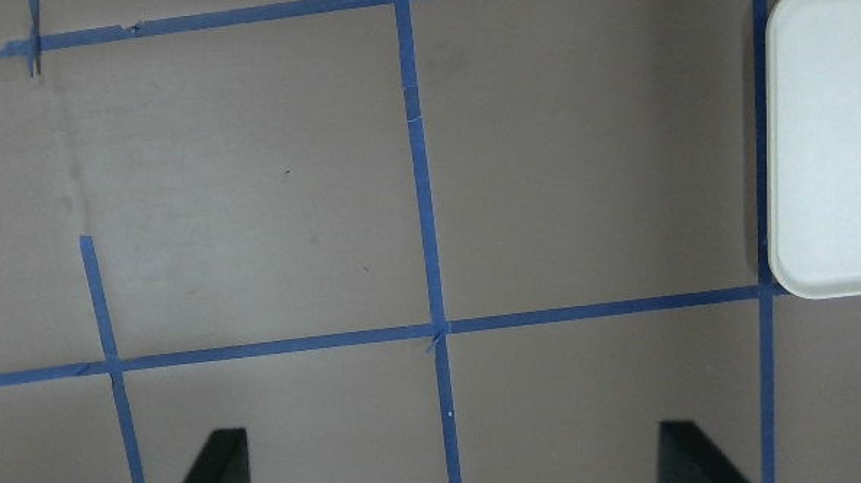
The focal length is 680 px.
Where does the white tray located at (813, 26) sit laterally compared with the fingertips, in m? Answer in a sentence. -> The lateral move that lines the hand up with the white tray located at (813, 26) is 0.267 m right.
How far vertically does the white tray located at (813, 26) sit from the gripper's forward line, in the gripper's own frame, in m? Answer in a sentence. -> The up/down move of the end effector in its own frame that lines it up with the white tray located at (813, 26) is 0.140 m up.
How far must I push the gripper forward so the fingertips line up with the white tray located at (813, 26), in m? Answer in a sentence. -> Moving straight along its axis, the tool tip reaches the level of the white tray located at (813, 26) after 0.313 m.
